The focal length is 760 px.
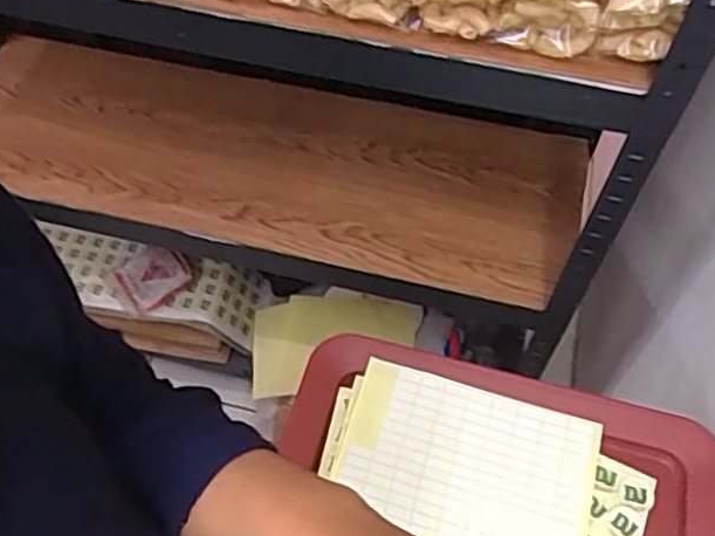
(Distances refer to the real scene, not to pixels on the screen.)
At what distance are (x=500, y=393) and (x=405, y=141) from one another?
0.522 m

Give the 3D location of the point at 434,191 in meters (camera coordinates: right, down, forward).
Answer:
(0.108, -0.107, 1.073)

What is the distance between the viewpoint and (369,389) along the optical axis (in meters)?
0.693

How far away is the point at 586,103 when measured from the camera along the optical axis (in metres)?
0.673

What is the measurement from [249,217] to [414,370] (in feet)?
1.383

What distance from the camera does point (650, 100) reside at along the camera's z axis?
0.653m

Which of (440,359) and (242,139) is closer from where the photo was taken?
(440,359)

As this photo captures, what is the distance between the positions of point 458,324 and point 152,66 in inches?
25.87

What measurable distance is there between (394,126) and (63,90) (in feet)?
1.659

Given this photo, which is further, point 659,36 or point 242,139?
point 242,139

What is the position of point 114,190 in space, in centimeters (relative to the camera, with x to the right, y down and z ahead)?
(-33.6, -10.7, 104.7)

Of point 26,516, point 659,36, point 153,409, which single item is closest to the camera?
point 26,516

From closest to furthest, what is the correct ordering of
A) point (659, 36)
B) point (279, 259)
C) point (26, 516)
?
point (26, 516) → point (659, 36) → point (279, 259)

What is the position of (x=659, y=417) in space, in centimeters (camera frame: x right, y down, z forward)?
(26.7, 13.2, 68.2)

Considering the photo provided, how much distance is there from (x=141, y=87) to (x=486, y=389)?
76.2cm

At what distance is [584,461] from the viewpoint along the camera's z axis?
662 millimetres

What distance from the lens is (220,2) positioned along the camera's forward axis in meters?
0.696

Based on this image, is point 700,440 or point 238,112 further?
point 238,112

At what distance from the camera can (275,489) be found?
300mm

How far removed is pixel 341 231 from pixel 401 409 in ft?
1.269

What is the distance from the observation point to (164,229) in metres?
1.034

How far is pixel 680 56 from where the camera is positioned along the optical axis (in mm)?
621

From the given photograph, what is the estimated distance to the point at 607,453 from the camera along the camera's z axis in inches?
26.72
